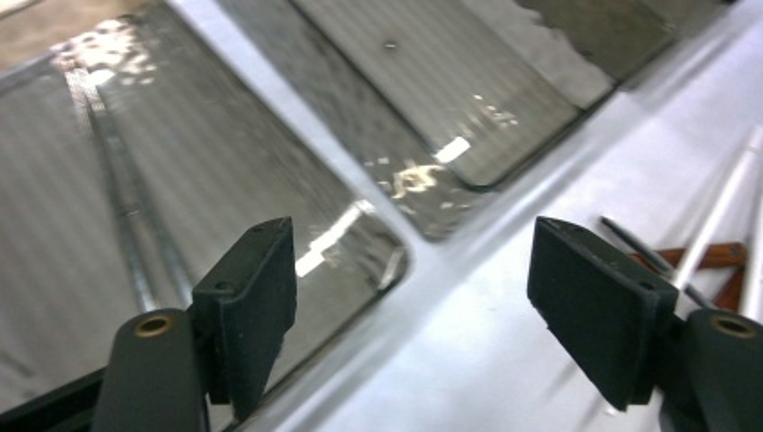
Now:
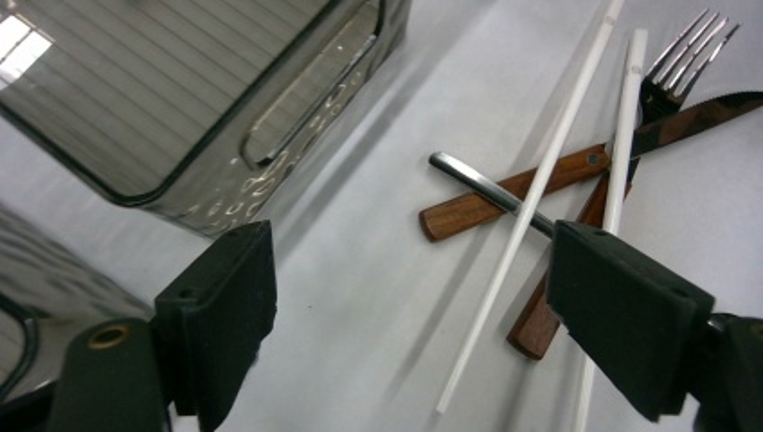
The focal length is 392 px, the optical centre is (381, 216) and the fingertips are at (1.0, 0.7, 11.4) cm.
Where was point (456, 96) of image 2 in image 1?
[619, 177]
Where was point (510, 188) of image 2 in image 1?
[664, 257]
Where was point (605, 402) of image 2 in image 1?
out of view
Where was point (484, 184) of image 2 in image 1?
[647, 248]
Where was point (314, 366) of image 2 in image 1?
[489, 357]
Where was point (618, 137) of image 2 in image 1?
[757, 242]
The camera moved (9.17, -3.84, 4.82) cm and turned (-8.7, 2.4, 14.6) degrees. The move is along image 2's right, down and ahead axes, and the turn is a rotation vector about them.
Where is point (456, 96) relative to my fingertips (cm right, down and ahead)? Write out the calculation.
Match in image 1: (619, 177)
Lens distortion: small
Corrected for the turn = (619, 177) rotated by (8.7, -2.4, -14.6) degrees = (581, 59)
Disparity in x = 581 - 456 = 125 px
Pixels from centre = 581 - 381 = 200 px
Depth = (focal length * move right - pixels from centre * move ahead) / disparity = (392 * 9.17 - 200 * 4.82) / 125 = (3594.64 - 964) / 125 = 2630.64 / 125 = 21.0 cm
Right of the camera = (x - centre x) * depth / focal length = (456 - 381) * 21.0 / 392 = 4.0 cm
Down from the camera = (y - centre y) * depth / focal length = (96 - 216) * 21.0 / 392 = -6.4 cm
Offset = (right, down, depth) - fingertips = (4.0, -6.4, 21.0) - (1.0, 0.7, 11.4) = (3.0, -7.1, 9.6) cm
Between the fingers? no
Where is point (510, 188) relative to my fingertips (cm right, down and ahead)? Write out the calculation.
Match in image 1: (664, 257)
Lens distortion: small
Corrected for the turn = (664, 257) rotated by (8.7, -2.4, -14.6) degrees = (636, 128)
Disparity in x = 636 - 510 = 126 px
Pixels from centre = 636 - 381 = 255 px
Depth = (focal length * move right - pixels from centre * move ahead) / disparity = (392 * 9.17 - 255 * 4.82) / 126 = (3594.64 - 1229.1) / 126 = 2365.54 / 126 = 18.8 cm
Right of the camera = (x - centre x) * depth / focal length = (510 - 381) * 18.8 / 392 = 6.2 cm
Down from the camera = (y - centre y) * depth / focal length = (188 - 216) * 18.8 / 392 = -1.3 cm
Offset = (right, down, depth) - fingertips = (6.2, -1.3, 18.8) - (1.0, 0.7, 11.4) = (5.2, -2.0, 7.4) cm
Between the fingers? no
